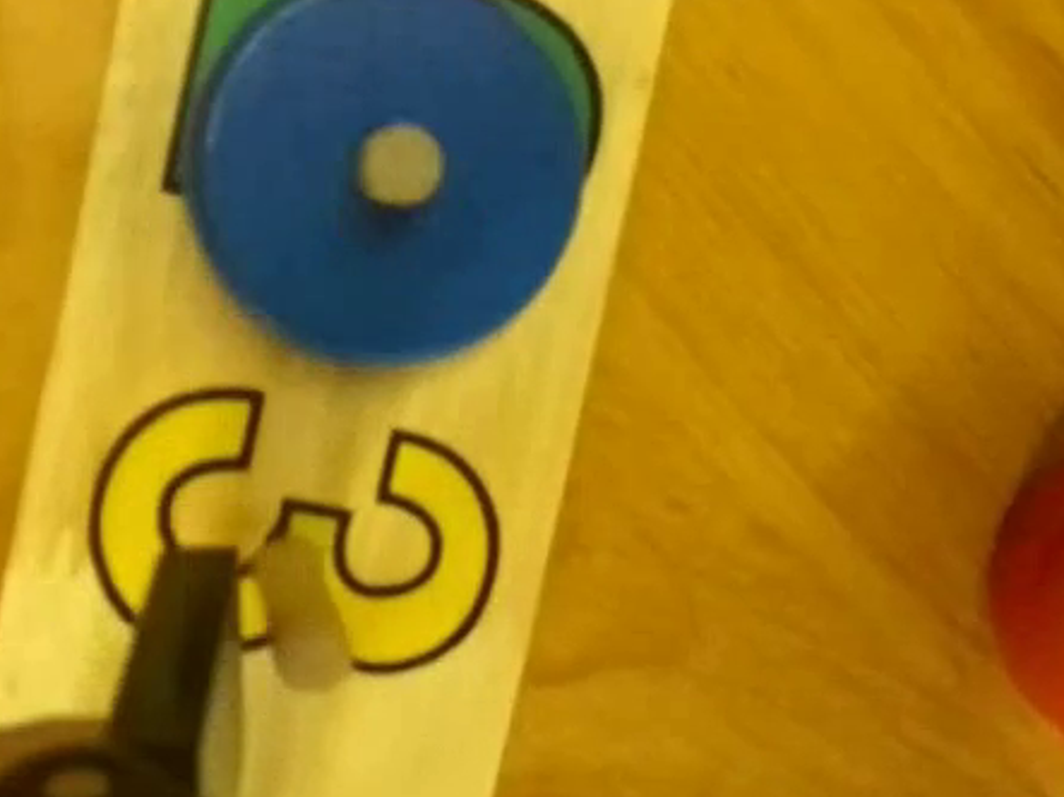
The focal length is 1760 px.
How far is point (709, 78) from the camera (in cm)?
18.9
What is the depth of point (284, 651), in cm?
17.6
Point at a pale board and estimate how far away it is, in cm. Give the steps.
Location: (431, 447)
Opposite edges: (100, 121), (617, 232)
Apparent size = √((617 − 100)² + (232 − 121)²) = 529 px
True size ≈ 5.3 cm
Depth = focal length × true size ÷ apparent size = 1760 × 5.3 ÷ 529 = 17.6 cm
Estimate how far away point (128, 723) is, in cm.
12.7
